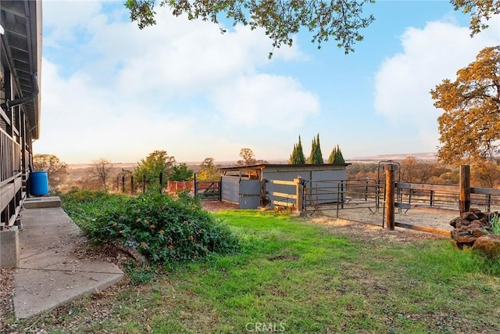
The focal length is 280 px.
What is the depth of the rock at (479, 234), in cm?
411.3
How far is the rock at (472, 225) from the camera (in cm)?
450.4
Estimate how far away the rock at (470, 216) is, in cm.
488.7
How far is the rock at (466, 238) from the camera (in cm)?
422.7
